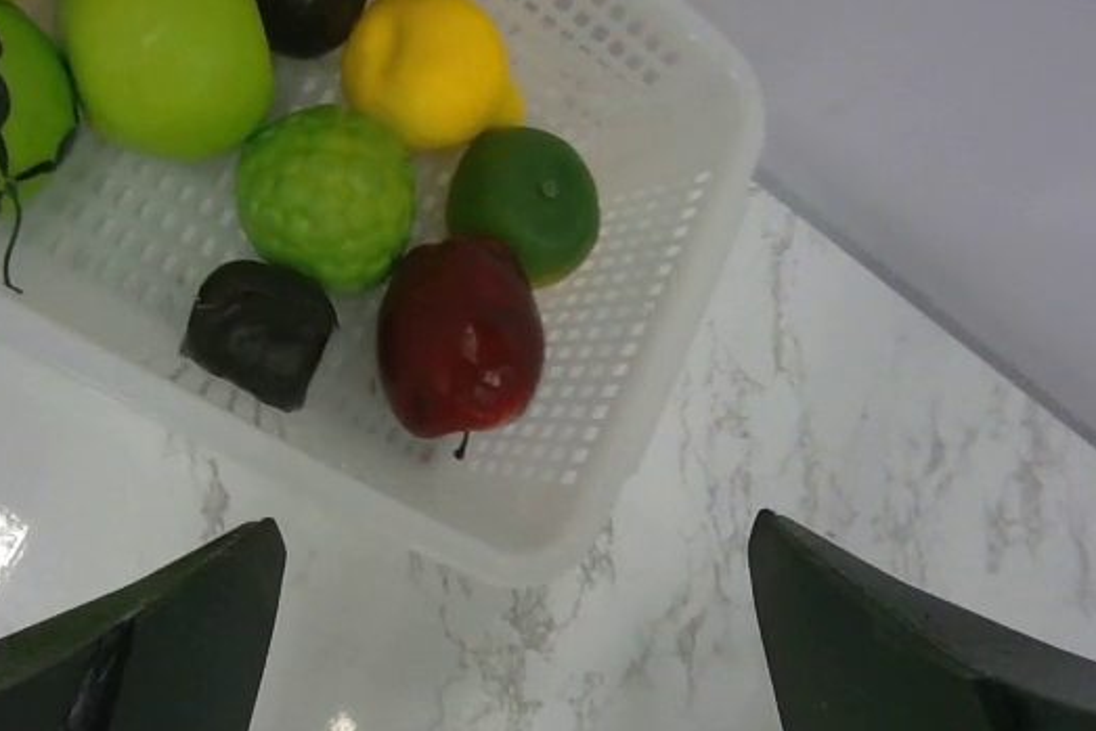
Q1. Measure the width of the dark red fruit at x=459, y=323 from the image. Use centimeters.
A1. 6.8

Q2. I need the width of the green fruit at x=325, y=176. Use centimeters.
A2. 7.3

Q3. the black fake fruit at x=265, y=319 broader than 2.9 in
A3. no

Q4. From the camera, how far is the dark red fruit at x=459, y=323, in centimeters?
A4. 33.0

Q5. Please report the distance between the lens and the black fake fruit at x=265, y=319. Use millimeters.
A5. 317

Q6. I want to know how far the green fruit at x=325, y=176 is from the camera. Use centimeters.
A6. 31.5

